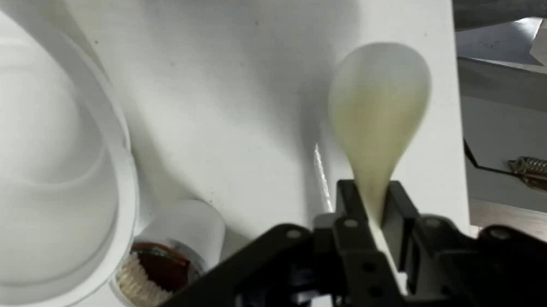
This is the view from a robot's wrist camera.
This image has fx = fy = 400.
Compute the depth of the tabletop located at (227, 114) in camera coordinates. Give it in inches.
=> 7.4
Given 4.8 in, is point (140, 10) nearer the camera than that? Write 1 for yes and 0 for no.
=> 0
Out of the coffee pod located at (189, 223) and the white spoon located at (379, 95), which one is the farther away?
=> coffee pod
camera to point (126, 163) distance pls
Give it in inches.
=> 5.7
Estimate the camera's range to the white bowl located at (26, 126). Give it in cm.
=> 20.7
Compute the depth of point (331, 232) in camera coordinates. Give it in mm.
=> 130
